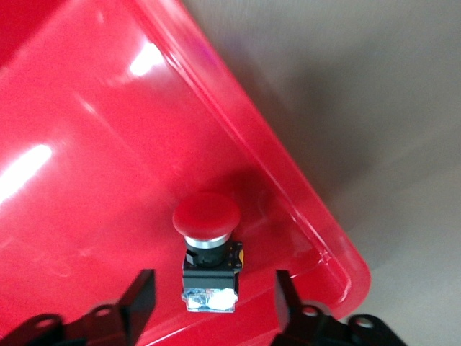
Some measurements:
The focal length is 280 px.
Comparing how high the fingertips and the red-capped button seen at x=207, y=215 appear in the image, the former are lower.
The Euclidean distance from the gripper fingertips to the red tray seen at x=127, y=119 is 10.7 centimetres.
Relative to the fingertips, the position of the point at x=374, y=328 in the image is lower.
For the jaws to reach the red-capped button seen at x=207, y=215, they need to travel 0.4 centimetres to the left, 4.0 centimetres up and 0.2 centimetres back.
